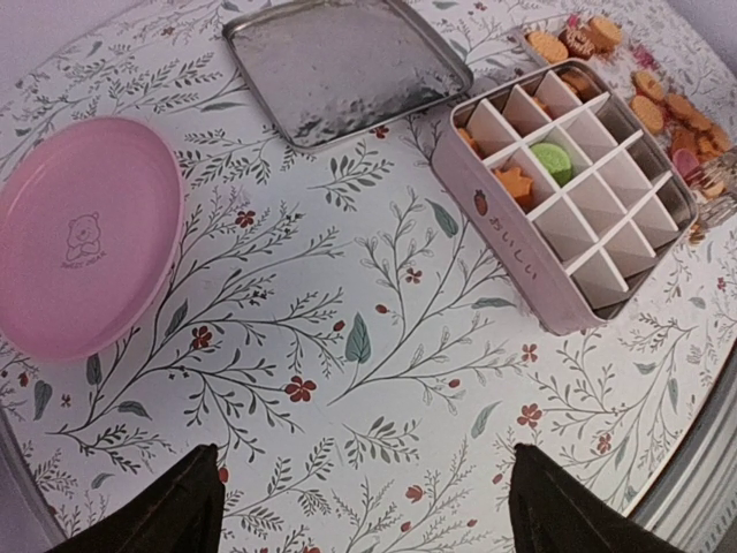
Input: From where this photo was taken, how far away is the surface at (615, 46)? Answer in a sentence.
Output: From the lens, the surface at (615, 46) is about 37.9 cm away.
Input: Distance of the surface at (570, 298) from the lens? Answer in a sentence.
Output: Relative to the camera, the surface at (570, 298) sits at a depth of 22.8 cm.
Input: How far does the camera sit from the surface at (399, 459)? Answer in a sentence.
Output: The surface at (399, 459) appears at a camera distance of 23.8 cm.
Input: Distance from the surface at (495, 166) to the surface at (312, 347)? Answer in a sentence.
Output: The surface at (495, 166) lies at a distance from the surface at (312, 347) of about 17.7 cm.
